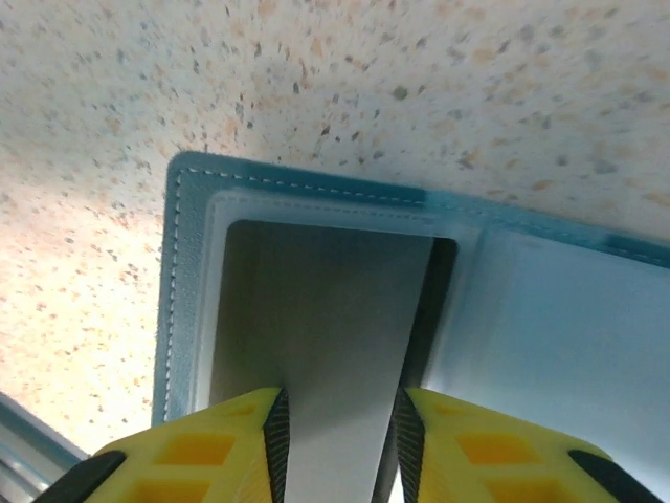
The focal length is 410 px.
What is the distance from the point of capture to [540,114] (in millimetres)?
92

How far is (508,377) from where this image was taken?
0.104 m

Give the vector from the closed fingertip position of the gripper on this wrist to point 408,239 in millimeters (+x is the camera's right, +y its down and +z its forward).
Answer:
(16, -39, 7)

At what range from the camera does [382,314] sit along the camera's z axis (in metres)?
0.104

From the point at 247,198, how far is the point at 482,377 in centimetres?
7.5

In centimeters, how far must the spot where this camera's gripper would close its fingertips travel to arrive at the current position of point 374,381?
2.0

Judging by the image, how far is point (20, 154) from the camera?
0.181 metres

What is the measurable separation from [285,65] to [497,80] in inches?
2.29

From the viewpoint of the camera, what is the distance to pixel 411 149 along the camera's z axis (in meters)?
0.106

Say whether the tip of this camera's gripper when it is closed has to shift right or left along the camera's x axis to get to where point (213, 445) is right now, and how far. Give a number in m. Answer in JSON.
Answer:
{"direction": "left", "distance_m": 0.023}

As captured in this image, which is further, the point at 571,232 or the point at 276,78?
the point at 276,78

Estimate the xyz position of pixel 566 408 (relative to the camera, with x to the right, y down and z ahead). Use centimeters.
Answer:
(5.7, 3.7, 10.0)

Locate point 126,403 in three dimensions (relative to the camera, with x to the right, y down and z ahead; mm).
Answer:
(-95, 67, 183)

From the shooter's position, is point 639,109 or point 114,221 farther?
point 114,221

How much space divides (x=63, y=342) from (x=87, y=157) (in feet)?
0.306

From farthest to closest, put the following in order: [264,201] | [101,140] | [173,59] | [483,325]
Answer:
[101,140] → [173,59] → [483,325] → [264,201]

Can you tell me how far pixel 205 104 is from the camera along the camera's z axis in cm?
13.1

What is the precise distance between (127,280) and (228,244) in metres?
0.107

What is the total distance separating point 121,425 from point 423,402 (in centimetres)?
16.7

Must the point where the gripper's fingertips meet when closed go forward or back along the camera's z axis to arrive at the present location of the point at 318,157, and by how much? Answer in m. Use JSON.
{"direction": "forward", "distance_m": 0.025}

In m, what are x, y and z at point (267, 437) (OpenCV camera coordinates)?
(-0.012, 0.031, 0.070)

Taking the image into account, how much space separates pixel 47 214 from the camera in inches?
7.11

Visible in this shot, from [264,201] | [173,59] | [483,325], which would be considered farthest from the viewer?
[173,59]

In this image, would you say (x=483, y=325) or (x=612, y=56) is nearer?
(x=612, y=56)

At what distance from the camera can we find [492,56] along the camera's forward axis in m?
0.093

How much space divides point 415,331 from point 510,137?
0.179ft

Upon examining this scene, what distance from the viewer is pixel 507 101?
94 millimetres
